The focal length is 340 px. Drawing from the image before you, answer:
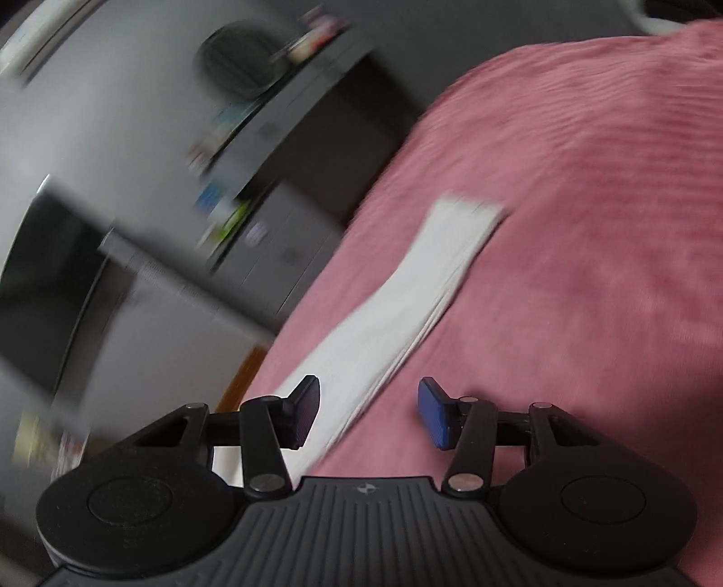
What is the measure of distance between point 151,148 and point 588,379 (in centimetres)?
164.0

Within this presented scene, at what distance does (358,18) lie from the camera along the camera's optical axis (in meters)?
0.996

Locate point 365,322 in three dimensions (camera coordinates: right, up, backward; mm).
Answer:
(-2, -15, -301)

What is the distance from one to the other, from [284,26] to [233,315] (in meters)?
1.457

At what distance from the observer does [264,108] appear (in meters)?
1.020

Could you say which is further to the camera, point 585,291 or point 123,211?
point 123,211

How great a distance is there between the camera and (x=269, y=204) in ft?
3.681

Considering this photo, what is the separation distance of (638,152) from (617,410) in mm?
192

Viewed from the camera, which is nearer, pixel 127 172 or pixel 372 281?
pixel 372 281

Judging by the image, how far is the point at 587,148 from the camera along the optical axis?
210 mm

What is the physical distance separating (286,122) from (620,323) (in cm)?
122.0

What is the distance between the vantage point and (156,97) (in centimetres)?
108.7

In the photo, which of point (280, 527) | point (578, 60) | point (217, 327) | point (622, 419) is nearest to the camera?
point (280, 527)

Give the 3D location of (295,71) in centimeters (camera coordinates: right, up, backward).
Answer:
(-34.1, 110.5, -129.0)

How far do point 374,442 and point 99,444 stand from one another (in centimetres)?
196.8

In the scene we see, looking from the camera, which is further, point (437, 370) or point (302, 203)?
point (302, 203)

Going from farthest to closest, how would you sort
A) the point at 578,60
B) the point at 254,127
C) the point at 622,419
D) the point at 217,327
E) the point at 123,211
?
the point at 217,327 > the point at 123,211 > the point at 254,127 > the point at 578,60 > the point at 622,419

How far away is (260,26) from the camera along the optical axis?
3.887ft

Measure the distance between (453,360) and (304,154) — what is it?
61.00 inches

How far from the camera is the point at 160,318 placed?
1.423 m

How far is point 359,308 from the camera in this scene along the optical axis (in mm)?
321

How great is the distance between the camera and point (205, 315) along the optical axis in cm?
152.9

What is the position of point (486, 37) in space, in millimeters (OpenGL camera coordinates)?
(421, 944, -856)
